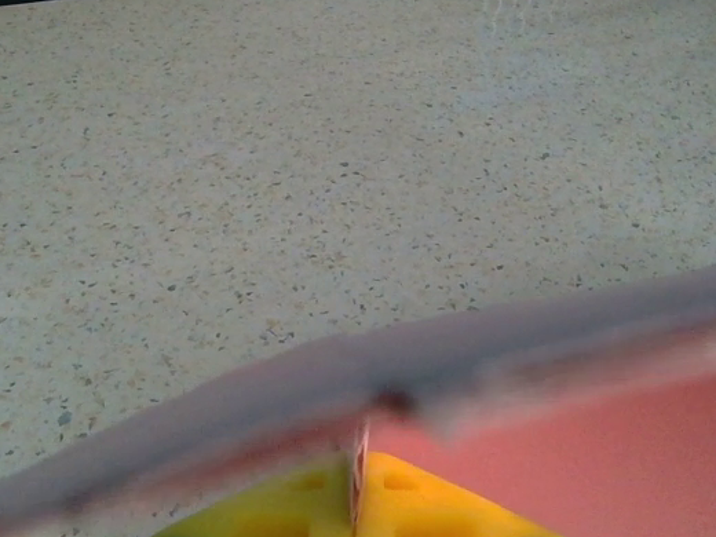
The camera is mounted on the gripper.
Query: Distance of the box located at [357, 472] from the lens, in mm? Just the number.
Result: 80
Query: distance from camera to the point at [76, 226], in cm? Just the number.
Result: 23.5
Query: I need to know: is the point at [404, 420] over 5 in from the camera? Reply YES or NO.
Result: YES
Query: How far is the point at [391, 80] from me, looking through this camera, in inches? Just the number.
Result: 13.3
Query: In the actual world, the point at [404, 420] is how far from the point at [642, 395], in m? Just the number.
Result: 0.088
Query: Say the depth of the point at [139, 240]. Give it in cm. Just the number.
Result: 23.2
